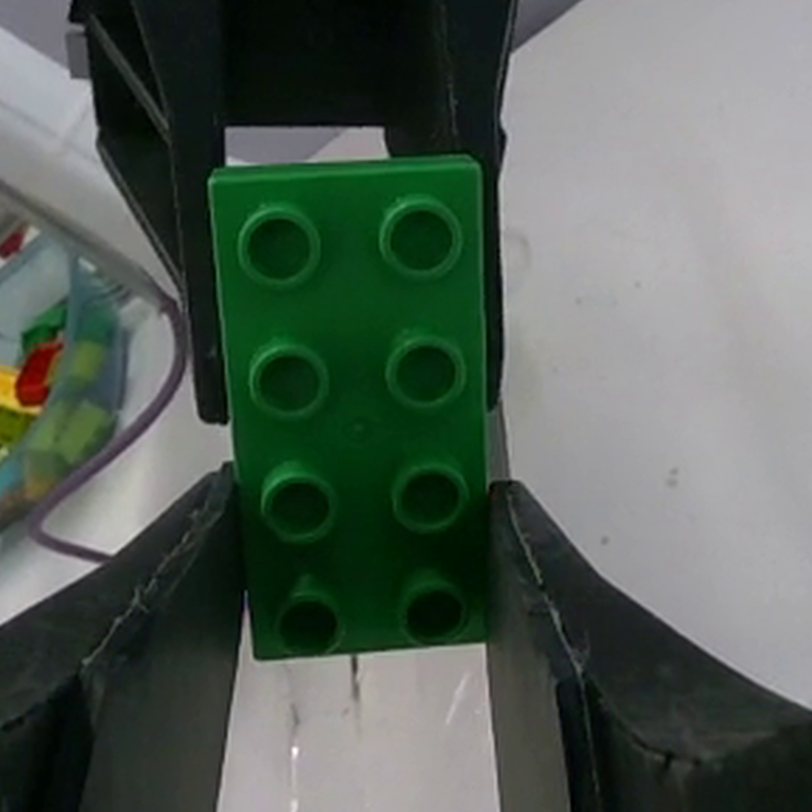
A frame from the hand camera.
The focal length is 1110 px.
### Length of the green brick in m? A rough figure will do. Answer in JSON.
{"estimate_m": 0.06}

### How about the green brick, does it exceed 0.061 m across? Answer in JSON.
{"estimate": false}

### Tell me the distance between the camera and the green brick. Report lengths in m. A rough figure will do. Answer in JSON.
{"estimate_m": 0.13}

